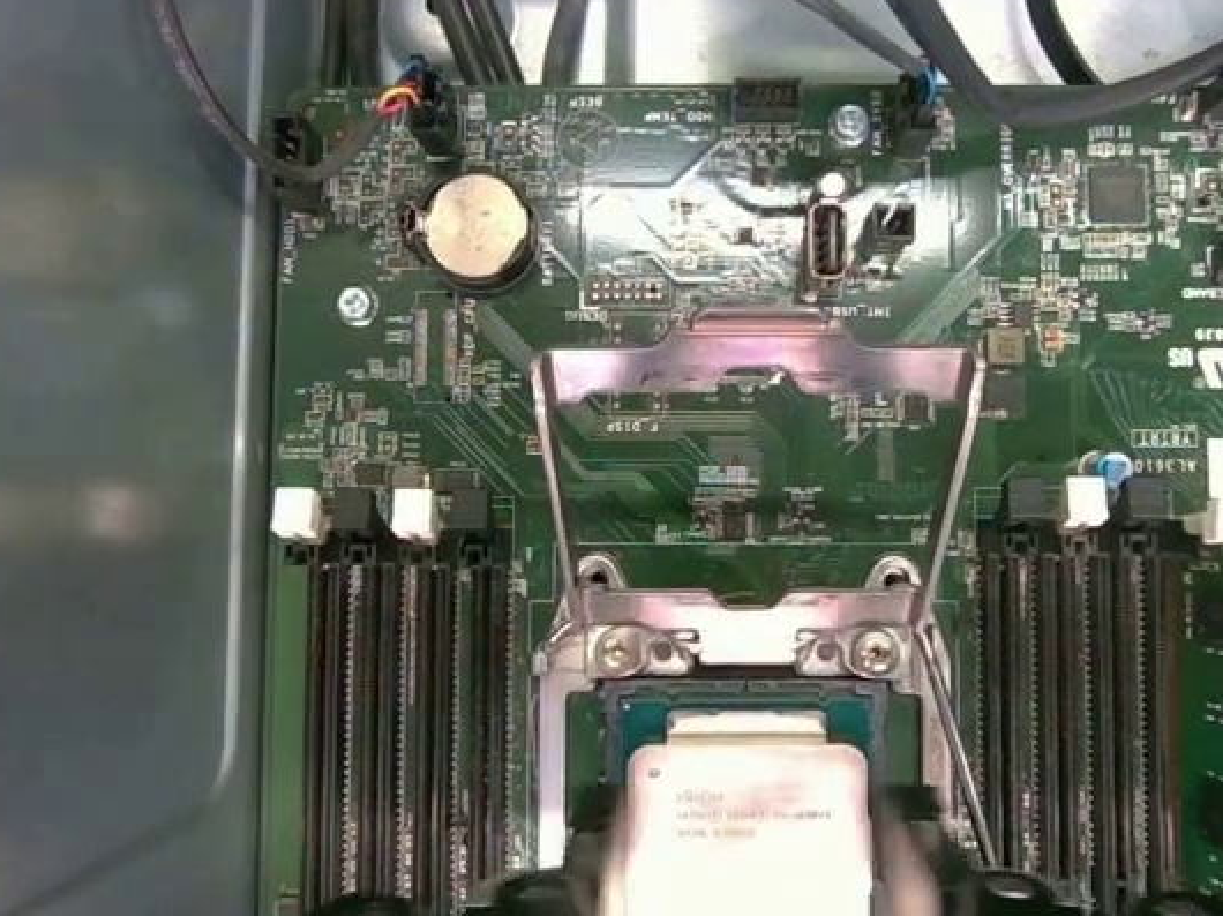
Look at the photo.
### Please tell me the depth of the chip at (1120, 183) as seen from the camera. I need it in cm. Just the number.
17.5

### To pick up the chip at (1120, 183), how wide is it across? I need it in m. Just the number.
0.011

